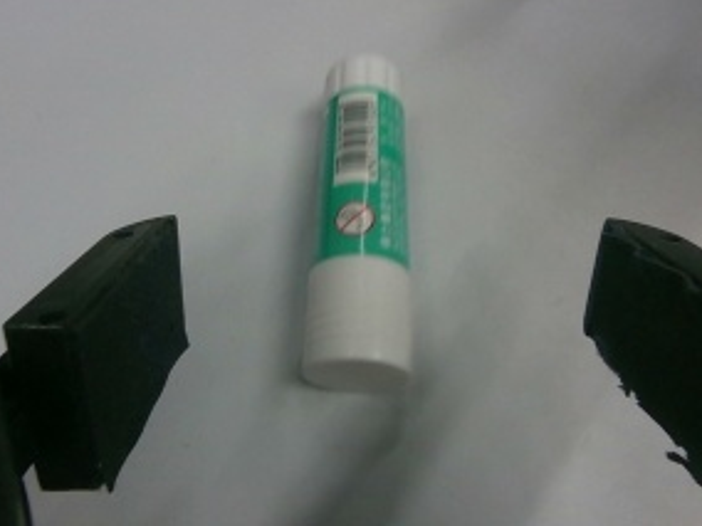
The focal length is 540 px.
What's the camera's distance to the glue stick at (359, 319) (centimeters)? That's 11.8 centimeters.
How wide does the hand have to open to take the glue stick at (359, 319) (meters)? 0.022 meters wide.
